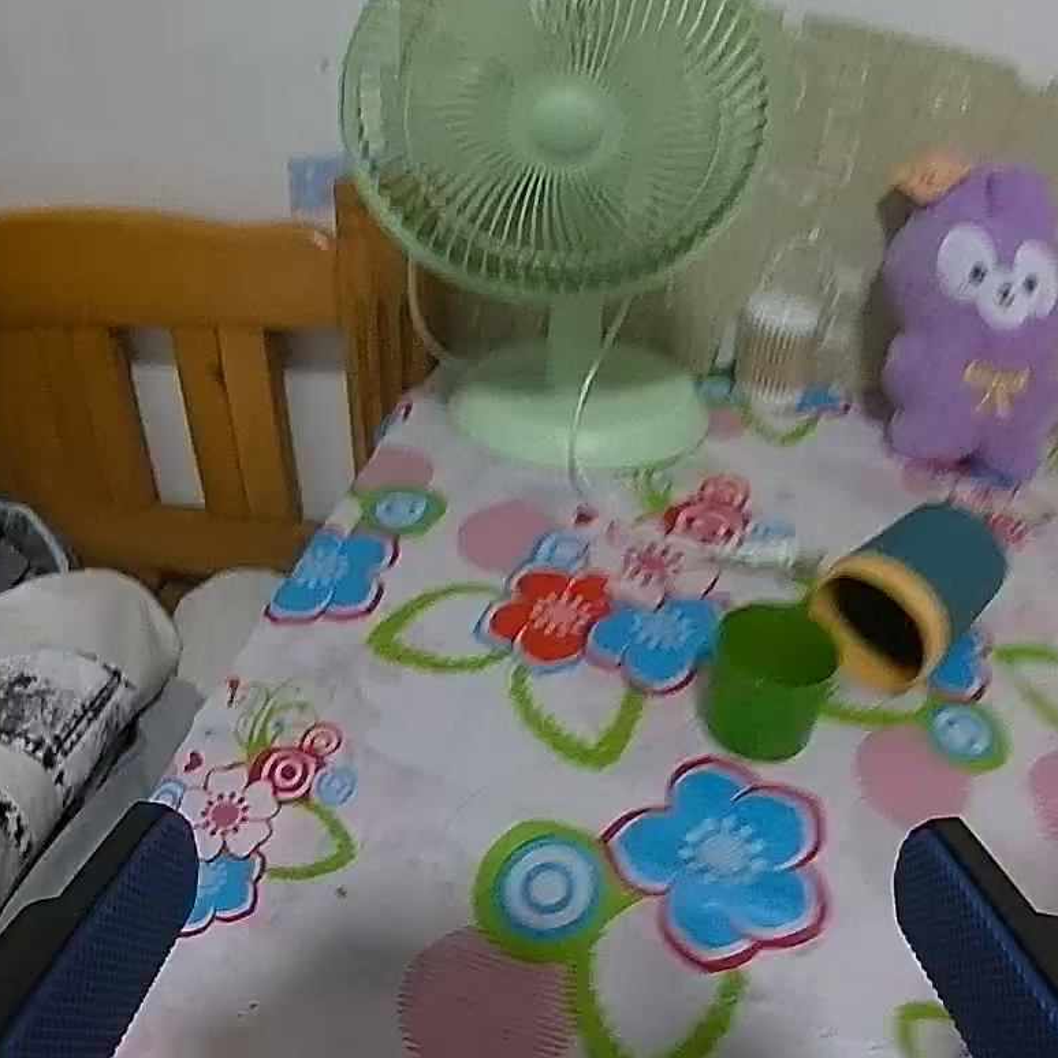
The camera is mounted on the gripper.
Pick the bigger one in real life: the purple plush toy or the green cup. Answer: purple plush toy
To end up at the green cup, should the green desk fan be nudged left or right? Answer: right
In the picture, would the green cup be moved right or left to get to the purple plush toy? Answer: right
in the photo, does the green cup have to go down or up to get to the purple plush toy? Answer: up
